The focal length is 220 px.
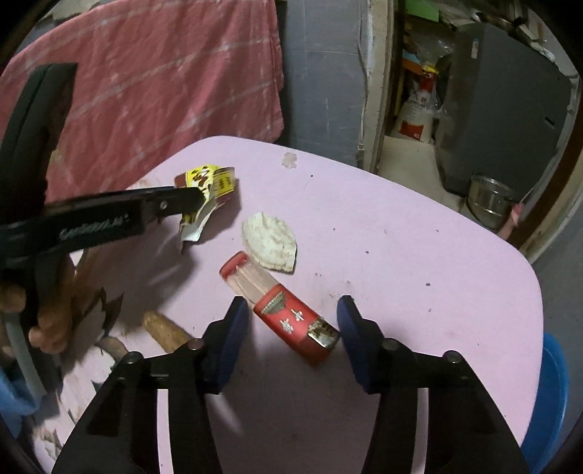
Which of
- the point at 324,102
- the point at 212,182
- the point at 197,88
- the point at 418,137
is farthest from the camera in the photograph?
the point at 418,137

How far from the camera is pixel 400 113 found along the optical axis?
1.136 metres

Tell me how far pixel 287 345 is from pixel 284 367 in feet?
0.040

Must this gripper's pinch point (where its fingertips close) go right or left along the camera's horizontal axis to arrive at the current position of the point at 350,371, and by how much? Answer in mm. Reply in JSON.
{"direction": "right", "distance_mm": 31}

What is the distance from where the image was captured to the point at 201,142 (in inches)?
10.38

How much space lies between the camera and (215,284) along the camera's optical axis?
0.138 m

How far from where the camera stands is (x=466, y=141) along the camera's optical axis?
636 millimetres

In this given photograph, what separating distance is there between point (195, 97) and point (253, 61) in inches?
6.66

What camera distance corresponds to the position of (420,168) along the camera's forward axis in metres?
0.989

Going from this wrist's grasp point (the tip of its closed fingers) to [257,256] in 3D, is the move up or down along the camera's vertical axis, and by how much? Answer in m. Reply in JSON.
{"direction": "up", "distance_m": 0.027}

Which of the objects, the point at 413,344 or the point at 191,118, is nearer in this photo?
the point at 413,344

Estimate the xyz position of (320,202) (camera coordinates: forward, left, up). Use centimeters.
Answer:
(17.6, -2.5, 3.2)

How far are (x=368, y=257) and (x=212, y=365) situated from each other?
11.5cm

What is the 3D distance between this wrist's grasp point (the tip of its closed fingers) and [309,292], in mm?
13

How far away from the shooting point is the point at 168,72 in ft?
0.698

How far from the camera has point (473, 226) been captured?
0.495 ft

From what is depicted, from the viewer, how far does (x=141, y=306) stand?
0.128 m

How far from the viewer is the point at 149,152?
0.831ft

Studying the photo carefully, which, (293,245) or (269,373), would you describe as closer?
(269,373)

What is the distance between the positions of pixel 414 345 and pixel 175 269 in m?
0.163

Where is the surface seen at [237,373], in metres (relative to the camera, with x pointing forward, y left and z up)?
(0.103, 0.028, -0.070)

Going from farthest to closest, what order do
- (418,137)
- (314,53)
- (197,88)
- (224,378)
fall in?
(418,137) → (314,53) → (197,88) → (224,378)

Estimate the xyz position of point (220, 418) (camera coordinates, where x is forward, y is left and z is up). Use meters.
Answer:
(0.087, 0.036, -0.092)

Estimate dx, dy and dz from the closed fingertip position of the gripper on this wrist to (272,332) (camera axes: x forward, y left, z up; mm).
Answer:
(-12, 11, -13)

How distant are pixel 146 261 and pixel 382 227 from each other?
18.5 centimetres

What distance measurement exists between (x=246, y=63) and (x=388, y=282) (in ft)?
1.464

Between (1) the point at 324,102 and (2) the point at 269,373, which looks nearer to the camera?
(2) the point at 269,373
